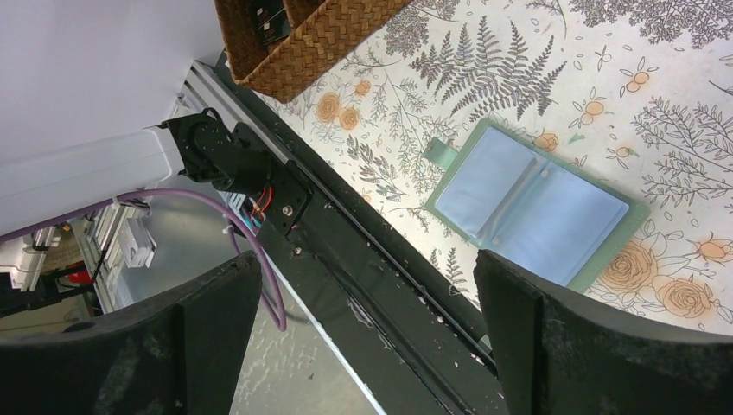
Q: Looking at the image, does the green cover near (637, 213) sit to the right of the end effector?
A: Yes
Q: From the fingertips, how far forward (along the gripper axis) is the wicker tray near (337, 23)?
A: ~34.0 centimeters
Q: How far apart sideways are the gripper tips and the wicker tray, and in what direction?
A: Left: 3.5 centimeters
